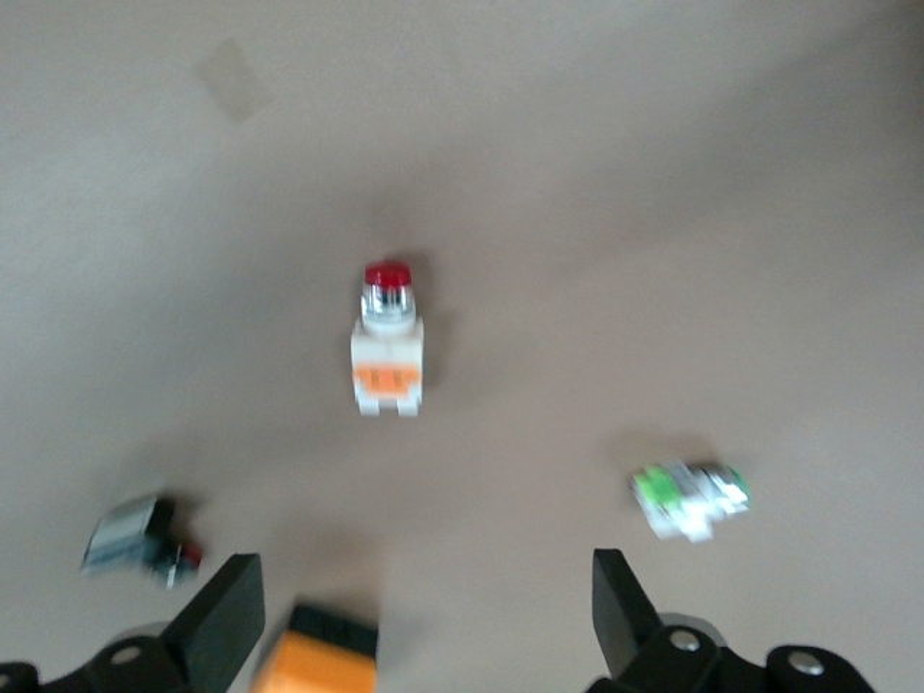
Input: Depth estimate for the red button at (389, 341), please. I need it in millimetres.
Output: 287mm
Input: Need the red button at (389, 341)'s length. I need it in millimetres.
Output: 80mm
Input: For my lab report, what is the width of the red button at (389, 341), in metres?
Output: 0.037m
